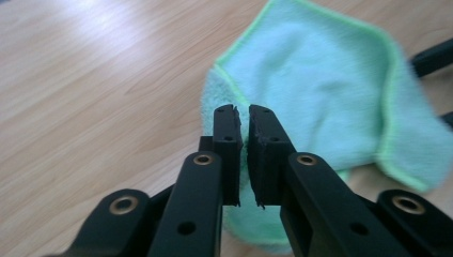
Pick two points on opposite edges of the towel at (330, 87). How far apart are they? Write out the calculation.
Actual size ≈ 18.2 cm
Edge pixels: (220, 57), (437, 117)
Size in the image = √((437 - 220)² + (117 - 57)²) = 225 px
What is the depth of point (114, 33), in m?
0.241
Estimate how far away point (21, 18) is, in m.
0.253
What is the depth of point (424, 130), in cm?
17.2
